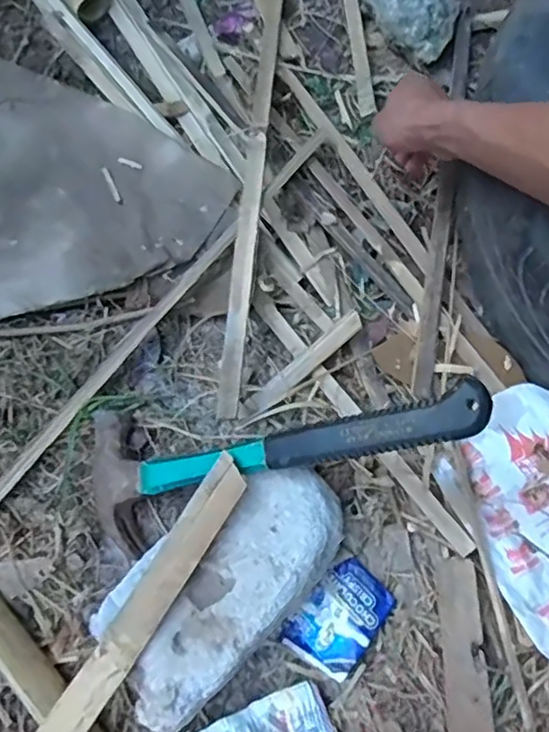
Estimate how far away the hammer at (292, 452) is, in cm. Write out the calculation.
Edge pixels: (92, 464), (487, 426)
Actual size parallel to the image plane ~ 30.3 cm
Size in the image = sqrt((487 - 92)**2 + (464 - 426)**2) = 397 px
Focal length ~ 610 px
Distance = focal length * actual size / size in the image = 610 * 30.3 / 397 = 46.6 cm
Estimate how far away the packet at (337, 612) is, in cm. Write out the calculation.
Edge pixels: (374, 576), (303, 660)
Actual size parallel to the image plane ~ 9.1 cm
Size in the image = sqrt((374 - 303)**2 + (660 - 576)**2) = 110 px
Distance = focal length * actual size / size in the image = 610 * 9.1 / 110 = 50.5 cm
